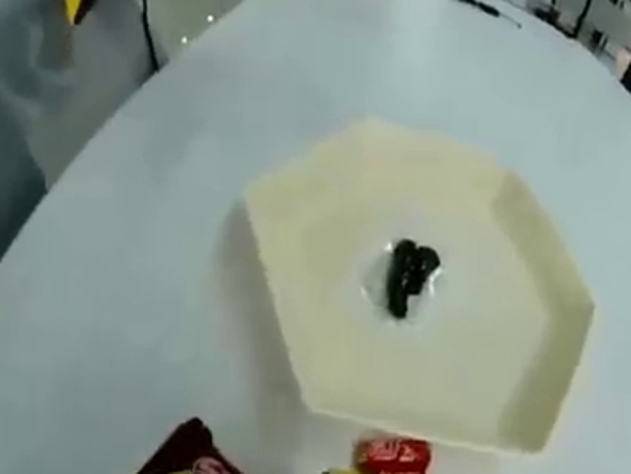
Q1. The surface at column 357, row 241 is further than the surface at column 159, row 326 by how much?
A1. 1.8in

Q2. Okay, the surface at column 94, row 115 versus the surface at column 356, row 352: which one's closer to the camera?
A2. the surface at column 356, row 352

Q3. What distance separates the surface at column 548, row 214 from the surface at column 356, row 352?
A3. 9.3in

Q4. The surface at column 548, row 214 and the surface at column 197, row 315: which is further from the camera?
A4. the surface at column 548, row 214

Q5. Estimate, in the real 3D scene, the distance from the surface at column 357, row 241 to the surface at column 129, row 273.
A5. 5.1in

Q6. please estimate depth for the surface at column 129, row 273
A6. 7.4in

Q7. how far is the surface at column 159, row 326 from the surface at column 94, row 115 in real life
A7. 10.1in

